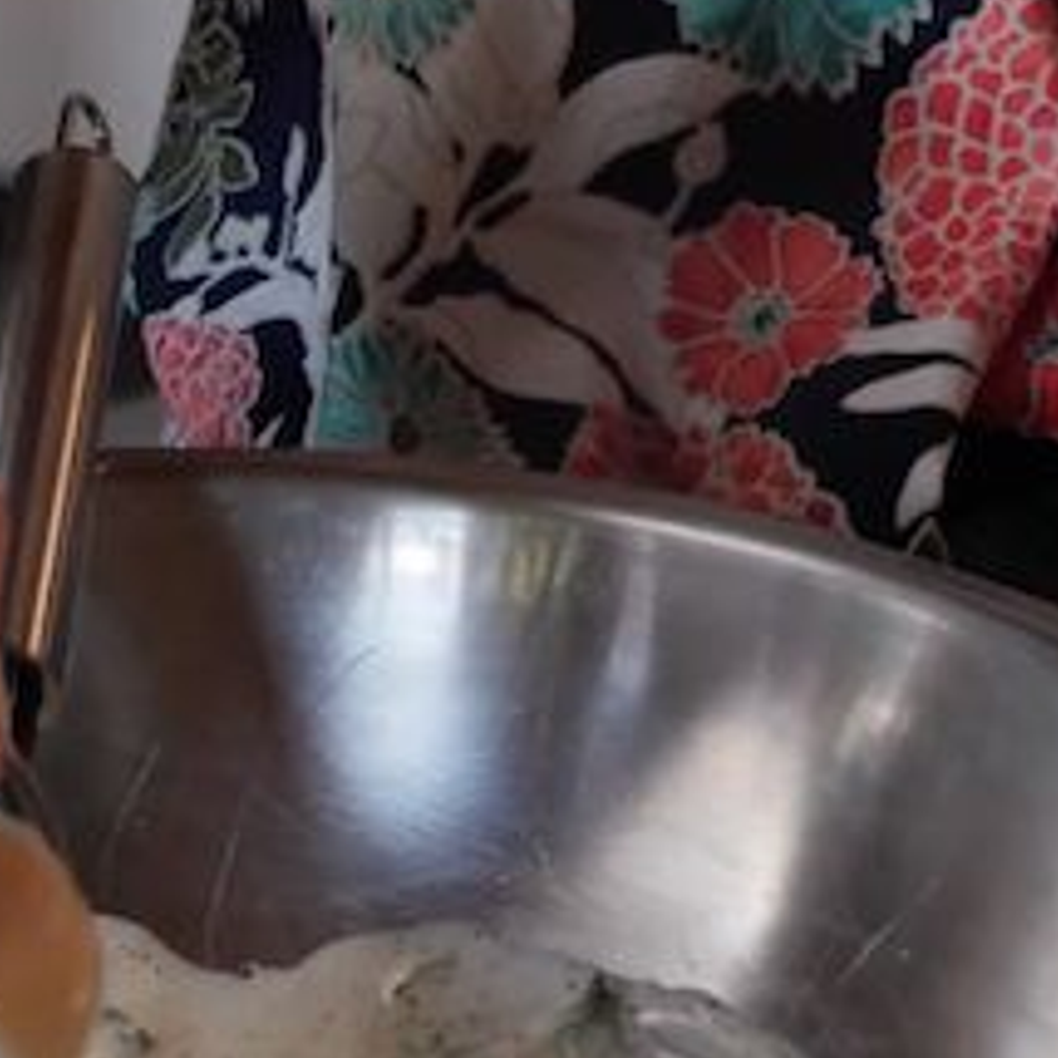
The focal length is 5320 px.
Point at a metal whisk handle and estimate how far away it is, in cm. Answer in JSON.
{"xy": [55, 369], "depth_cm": 84.3}
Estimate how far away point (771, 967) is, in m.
0.872
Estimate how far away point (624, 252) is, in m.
0.961
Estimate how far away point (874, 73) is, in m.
0.933
